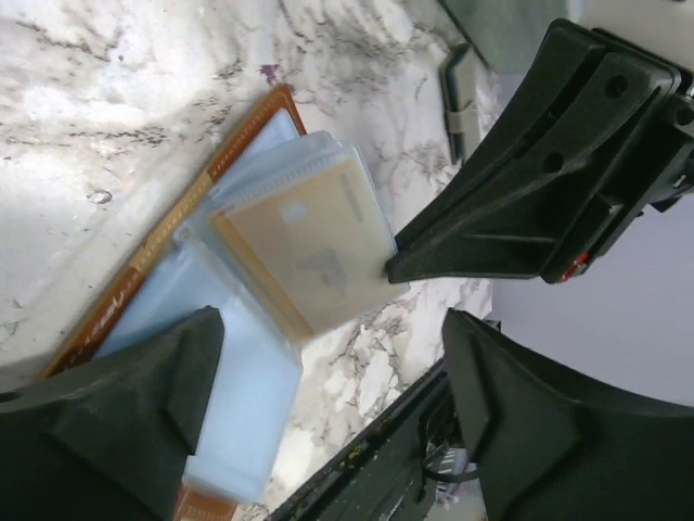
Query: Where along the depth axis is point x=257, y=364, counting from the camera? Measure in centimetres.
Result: 17.2cm.
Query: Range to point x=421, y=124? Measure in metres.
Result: 0.364m.
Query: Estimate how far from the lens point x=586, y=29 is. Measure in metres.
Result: 0.168m.
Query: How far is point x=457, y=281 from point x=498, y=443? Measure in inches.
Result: 16.3in.
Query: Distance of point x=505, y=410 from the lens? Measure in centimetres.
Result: 9.5cm.
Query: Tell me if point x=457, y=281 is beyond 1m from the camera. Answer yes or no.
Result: No.
